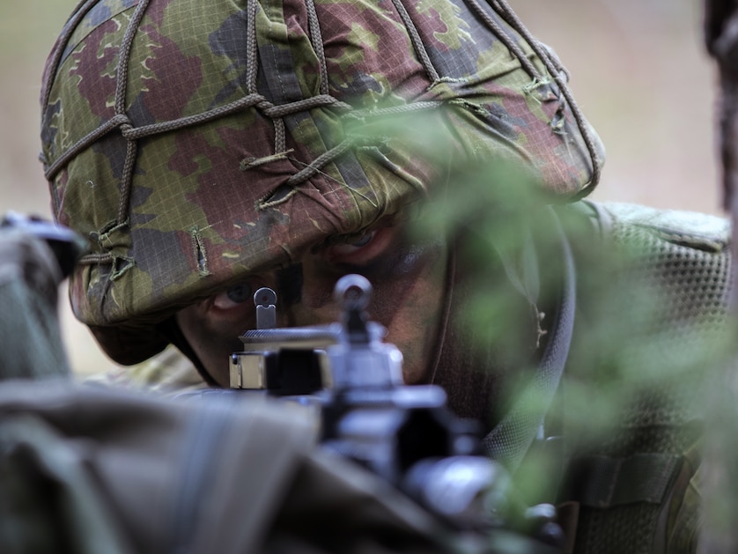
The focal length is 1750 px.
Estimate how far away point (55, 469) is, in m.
0.781
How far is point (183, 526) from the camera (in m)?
0.781
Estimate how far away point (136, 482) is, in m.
0.790
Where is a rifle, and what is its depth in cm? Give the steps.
Position in the image: (371, 407)
Edge pixels: (253, 300), (541, 516)
Apparent span = sqrt((541 - 253)**2 + (516 - 300)**2) = 360 px
Real span ~ 18.0 cm
Distance from the camera = focal length * real span / apparent span = 1750 * 18.0 / 360 = 87.5 cm
